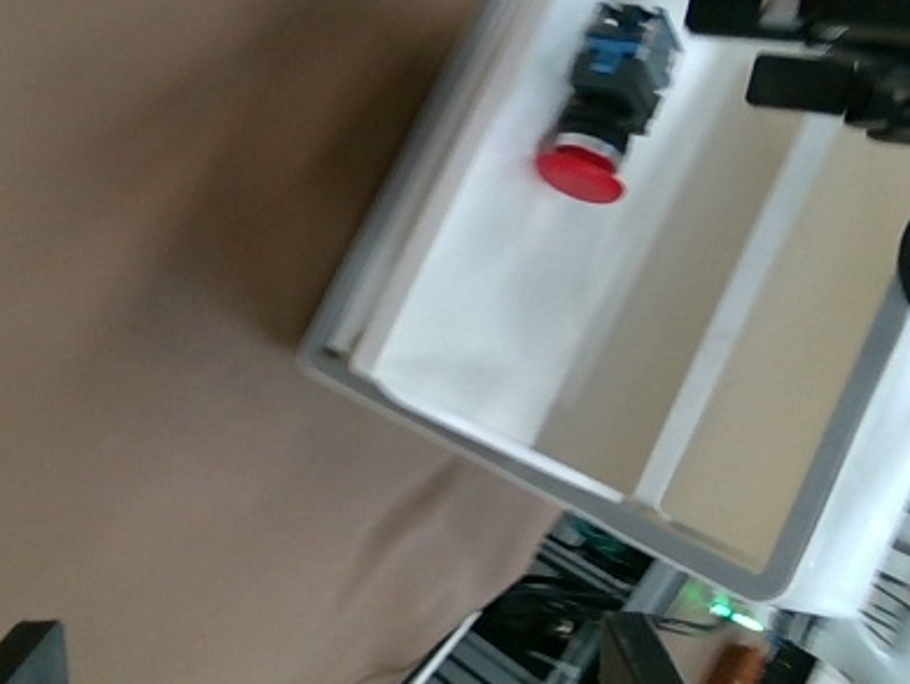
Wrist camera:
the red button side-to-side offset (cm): 9.1 to the right
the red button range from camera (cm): 41.8
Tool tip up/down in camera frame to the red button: up
